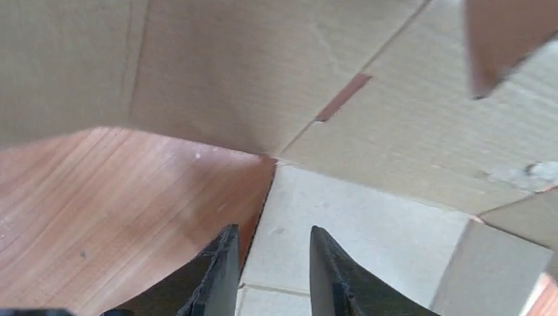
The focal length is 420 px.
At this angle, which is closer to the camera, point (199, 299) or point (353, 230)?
point (199, 299)

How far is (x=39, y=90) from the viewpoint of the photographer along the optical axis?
13.1 cm

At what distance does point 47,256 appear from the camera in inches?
5.93

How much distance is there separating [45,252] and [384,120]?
0.130 metres

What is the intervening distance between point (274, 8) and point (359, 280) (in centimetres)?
6.7

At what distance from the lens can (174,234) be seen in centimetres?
17.1

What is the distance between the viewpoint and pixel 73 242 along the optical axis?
154 mm

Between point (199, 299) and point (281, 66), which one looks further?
point (281, 66)

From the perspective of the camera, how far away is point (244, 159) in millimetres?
183

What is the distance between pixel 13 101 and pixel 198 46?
6.3 cm

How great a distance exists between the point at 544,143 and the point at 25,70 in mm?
166

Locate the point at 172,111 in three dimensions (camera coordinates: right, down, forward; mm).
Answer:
(-38, -16, 151)

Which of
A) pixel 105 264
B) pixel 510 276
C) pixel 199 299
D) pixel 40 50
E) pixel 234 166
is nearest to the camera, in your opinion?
pixel 199 299

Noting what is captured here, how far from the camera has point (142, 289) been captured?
0.548 feet

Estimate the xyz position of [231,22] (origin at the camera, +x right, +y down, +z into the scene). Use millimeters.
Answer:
(-12, -34, 110)

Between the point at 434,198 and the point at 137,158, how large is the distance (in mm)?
136

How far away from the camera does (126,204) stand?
0.162 meters

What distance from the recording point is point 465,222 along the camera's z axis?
0.720 feet

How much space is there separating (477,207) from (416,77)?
115 millimetres

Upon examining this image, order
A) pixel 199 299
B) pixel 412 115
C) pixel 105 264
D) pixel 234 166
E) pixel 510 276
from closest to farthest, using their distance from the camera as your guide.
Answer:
pixel 199 299, pixel 412 115, pixel 105 264, pixel 234 166, pixel 510 276

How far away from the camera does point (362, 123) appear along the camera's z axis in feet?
0.482

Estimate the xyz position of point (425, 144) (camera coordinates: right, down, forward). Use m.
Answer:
(0.054, -0.005, 0.156)

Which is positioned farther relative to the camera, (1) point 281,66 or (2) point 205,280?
(1) point 281,66
